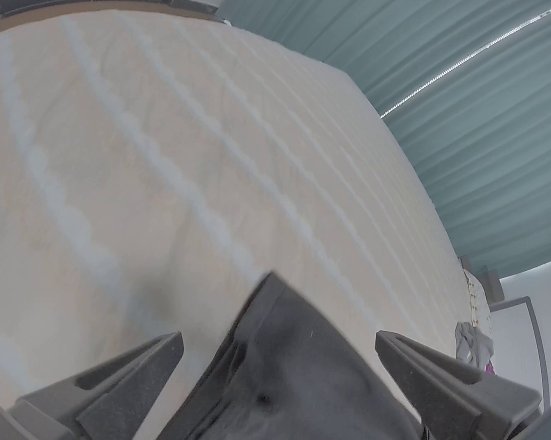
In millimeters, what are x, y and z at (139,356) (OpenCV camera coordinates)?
(-51, 50, 61)

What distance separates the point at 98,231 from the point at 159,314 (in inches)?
2.44

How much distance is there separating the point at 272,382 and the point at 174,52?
1.183 ft

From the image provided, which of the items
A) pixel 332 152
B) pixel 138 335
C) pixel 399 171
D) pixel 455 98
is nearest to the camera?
pixel 138 335

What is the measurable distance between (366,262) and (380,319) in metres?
0.082

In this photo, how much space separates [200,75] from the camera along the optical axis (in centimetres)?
22.4

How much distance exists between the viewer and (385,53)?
106.9 centimetres

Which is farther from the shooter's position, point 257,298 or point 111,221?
point 257,298

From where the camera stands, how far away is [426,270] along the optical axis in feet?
1.521

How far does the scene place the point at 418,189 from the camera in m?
0.868

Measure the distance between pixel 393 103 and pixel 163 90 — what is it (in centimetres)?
150.5

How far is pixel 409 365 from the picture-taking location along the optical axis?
59mm

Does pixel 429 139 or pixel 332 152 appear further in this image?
pixel 429 139

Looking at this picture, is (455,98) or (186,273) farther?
(455,98)

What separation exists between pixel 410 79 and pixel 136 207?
161.7 centimetres

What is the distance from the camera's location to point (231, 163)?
7.64 inches

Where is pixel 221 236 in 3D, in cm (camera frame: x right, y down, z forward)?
(-4.1, 1.2, 15.6)

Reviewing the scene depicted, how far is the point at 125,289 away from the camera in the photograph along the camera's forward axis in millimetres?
102

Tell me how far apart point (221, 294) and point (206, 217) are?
5.8 cm

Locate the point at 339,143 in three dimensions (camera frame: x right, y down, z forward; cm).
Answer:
(12.2, -15.0, 38.9)

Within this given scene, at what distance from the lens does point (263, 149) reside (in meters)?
0.234

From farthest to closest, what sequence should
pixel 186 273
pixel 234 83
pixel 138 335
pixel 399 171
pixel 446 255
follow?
1. pixel 446 255
2. pixel 399 171
3. pixel 234 83
4. pixel 186 273
5. pixel 138 335

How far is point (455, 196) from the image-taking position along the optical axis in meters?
1.230
